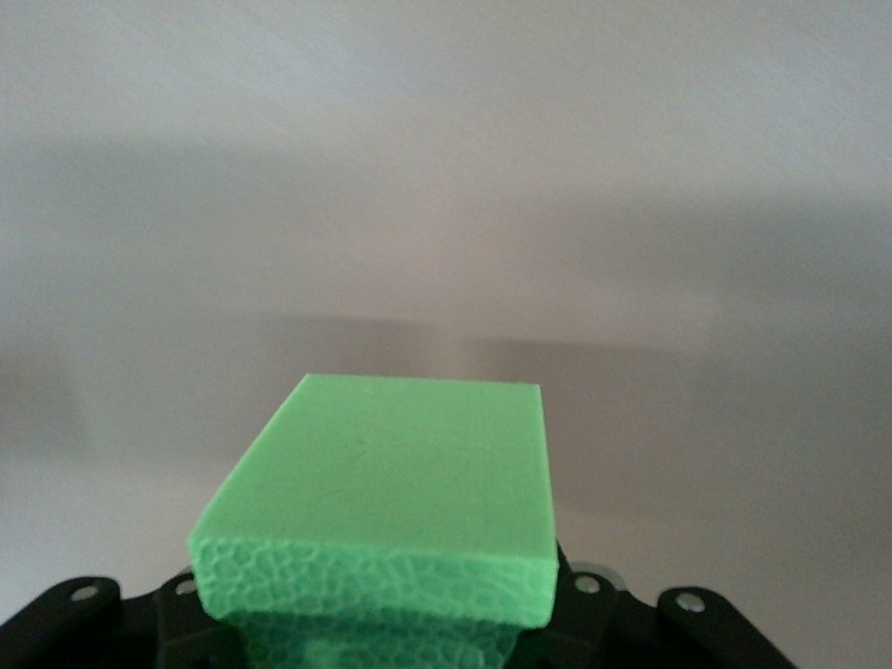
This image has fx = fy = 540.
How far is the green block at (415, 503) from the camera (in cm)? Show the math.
Real size ≈ 6.1 cm
Opposite edges: (195, 527), (549, 489)
Apparent size = √((549 − 195)² + (527 − 489)²) = 356 px
Depth = focal length × real size / apparent size = 540 × 6.1 / 356 = 9.3 cm
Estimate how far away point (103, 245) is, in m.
0.22
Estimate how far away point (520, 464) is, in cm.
10.5
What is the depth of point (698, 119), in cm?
17.7
